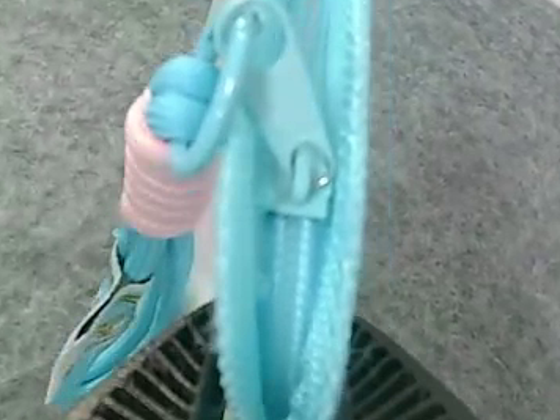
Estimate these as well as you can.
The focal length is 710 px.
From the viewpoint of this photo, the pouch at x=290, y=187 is 11.0 cm away.
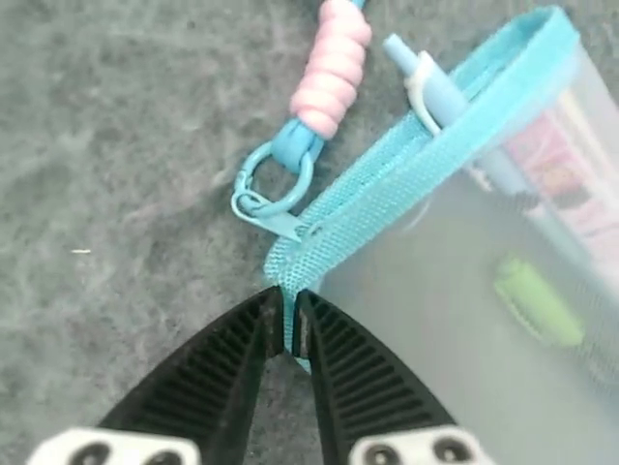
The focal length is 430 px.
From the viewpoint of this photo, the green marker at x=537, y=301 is 15.6 cm away.
